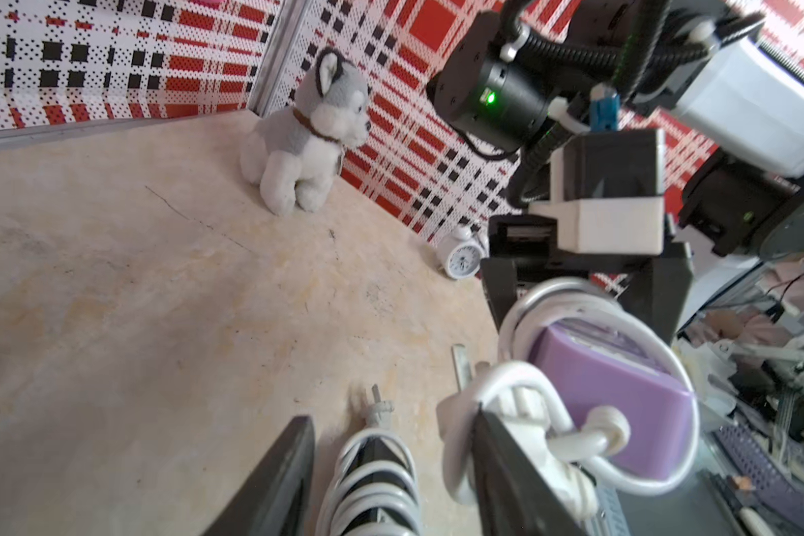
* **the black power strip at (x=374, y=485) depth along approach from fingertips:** 3.4 inches.
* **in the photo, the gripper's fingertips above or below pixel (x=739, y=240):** Below.
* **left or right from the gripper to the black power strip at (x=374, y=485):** Left.
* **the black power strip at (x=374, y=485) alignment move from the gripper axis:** Left by 0.5 inches; down by 7.1 inches.
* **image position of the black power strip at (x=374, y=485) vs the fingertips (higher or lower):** Lower.
